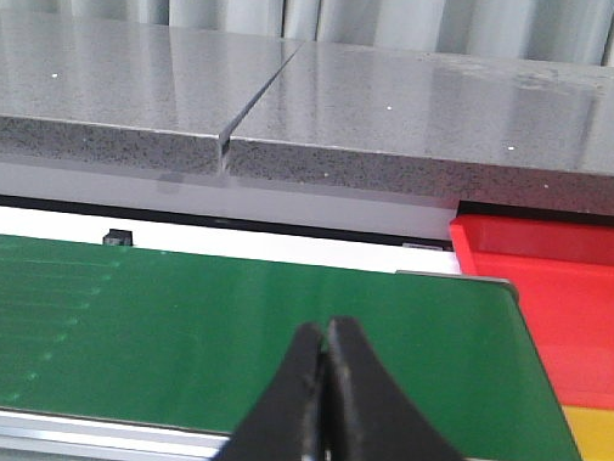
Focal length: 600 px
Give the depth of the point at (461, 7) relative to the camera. 119.6 centimetres.
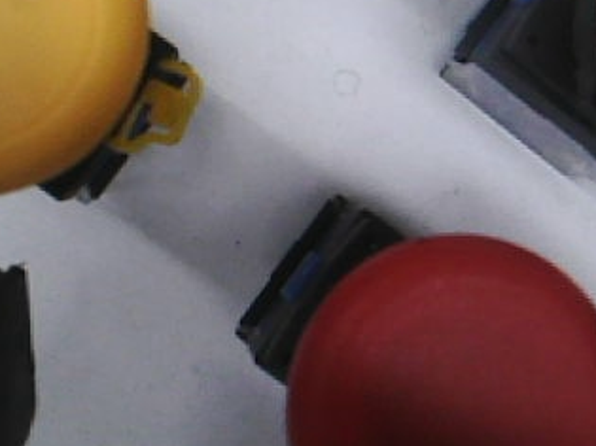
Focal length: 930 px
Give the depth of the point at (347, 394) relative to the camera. 10.2 centimetres.
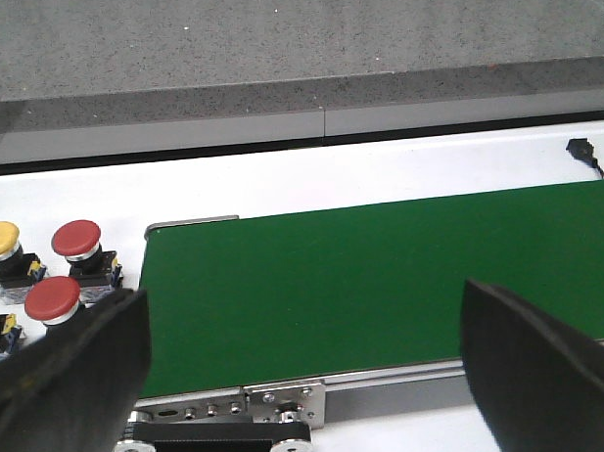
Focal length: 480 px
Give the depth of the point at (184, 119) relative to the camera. 54.8 centimetres.
